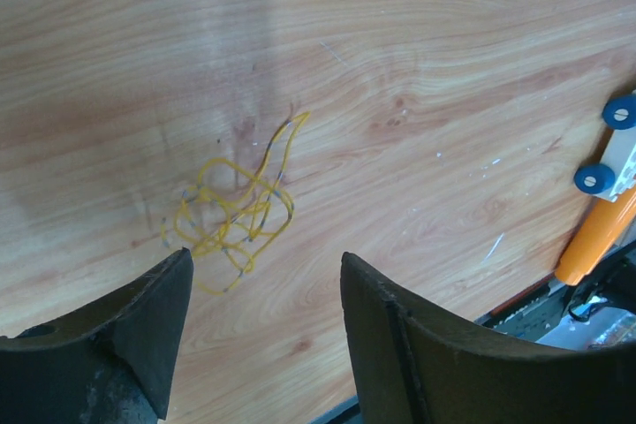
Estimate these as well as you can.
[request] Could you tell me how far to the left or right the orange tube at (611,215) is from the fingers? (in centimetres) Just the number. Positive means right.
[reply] +35.9
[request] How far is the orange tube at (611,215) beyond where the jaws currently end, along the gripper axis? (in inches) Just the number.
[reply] 6.6
